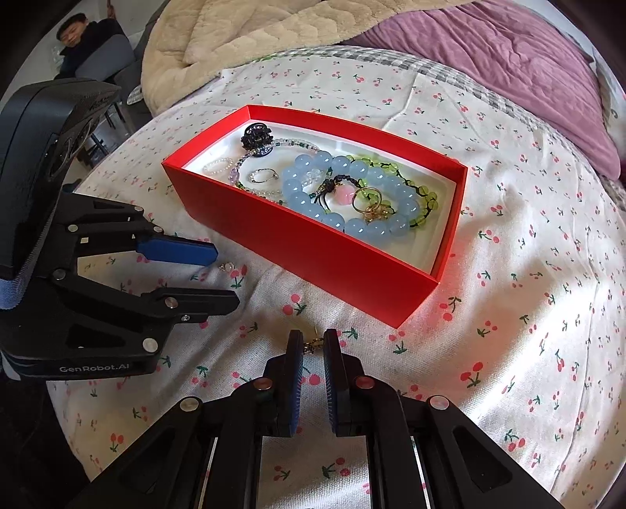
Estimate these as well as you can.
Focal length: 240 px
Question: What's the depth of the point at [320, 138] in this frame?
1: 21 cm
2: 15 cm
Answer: 2

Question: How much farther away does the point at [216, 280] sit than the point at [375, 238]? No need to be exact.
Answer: 4 cm

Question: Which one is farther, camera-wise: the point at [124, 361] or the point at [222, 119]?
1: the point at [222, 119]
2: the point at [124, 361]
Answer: 1

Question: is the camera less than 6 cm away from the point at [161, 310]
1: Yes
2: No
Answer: 2

